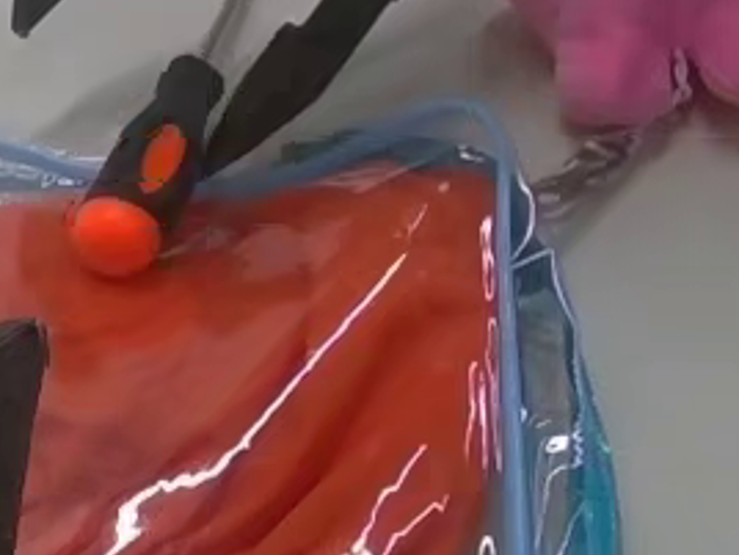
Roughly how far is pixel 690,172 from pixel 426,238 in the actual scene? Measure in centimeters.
8.8 centimeters
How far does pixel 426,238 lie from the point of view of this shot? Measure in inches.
11.2 inches
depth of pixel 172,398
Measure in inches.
9.9 inches
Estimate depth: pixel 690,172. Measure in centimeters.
32.0 centimeters
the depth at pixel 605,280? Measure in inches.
11.7 inches
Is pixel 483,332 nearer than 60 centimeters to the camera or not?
Yes
